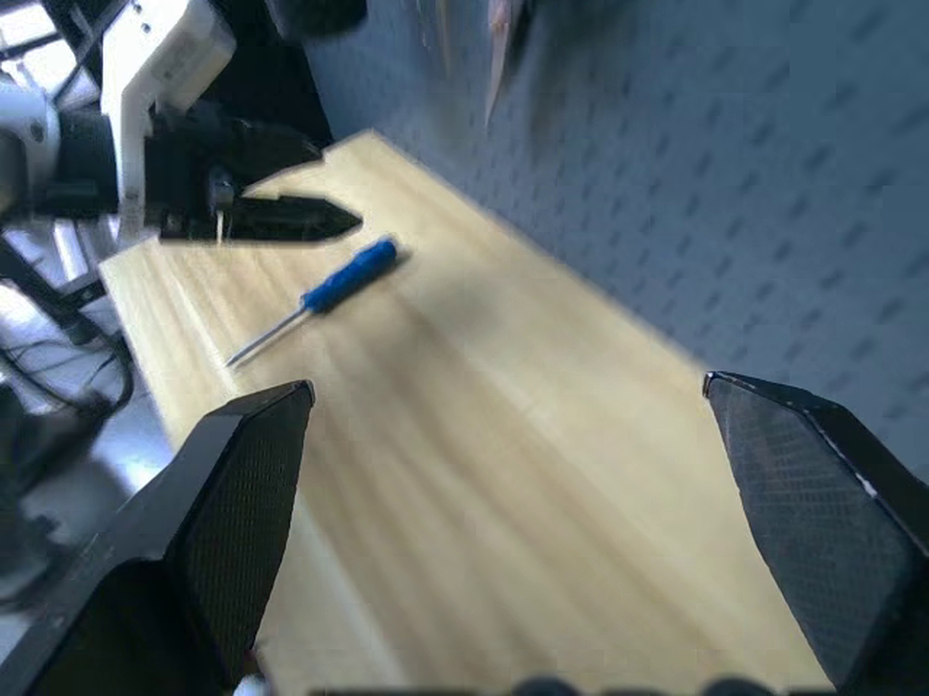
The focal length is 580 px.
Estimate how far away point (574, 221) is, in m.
0.368
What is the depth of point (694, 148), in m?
0.256
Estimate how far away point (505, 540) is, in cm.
29.8
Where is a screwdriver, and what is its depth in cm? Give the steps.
Pixel: (372, 261)
Edges: (227, 361), (395, 246)
Apparent size = sqrt((395 - 227)**2 + (361 - 246)**2) = 204 px
Real size ~ 14.9 cm
Distance from the camera = focal length * real size / apparent size = 580 * 14.9 / 204 = 42.4 cm
